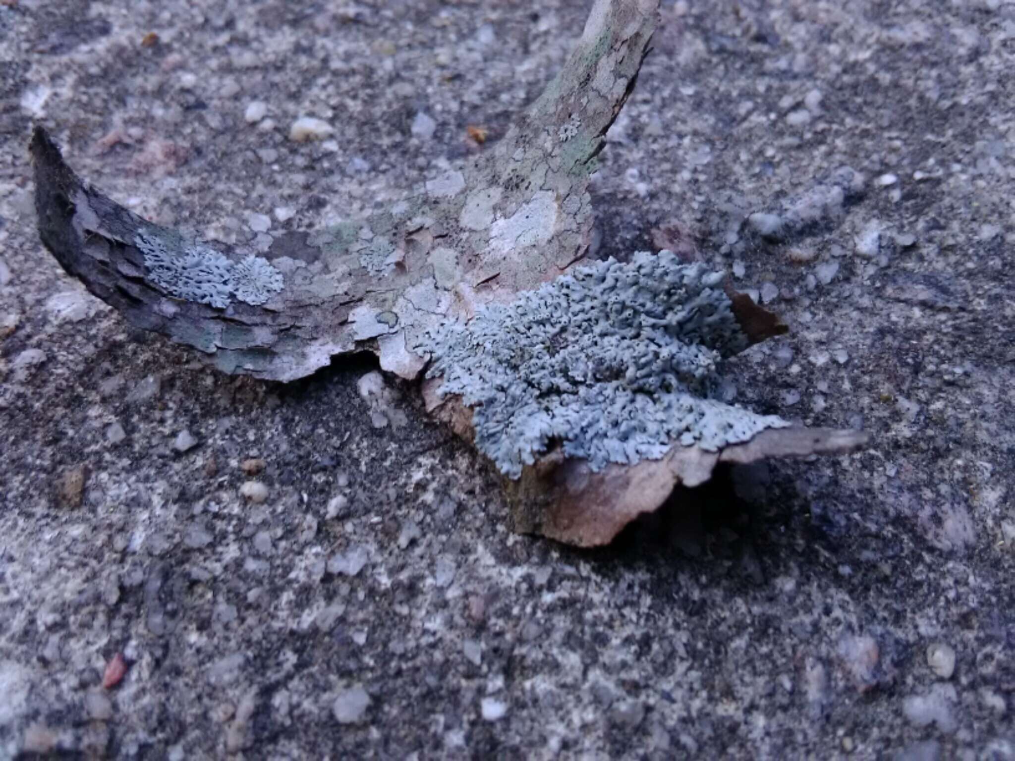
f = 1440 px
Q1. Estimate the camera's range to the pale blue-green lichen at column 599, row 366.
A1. 16.2 centimeters

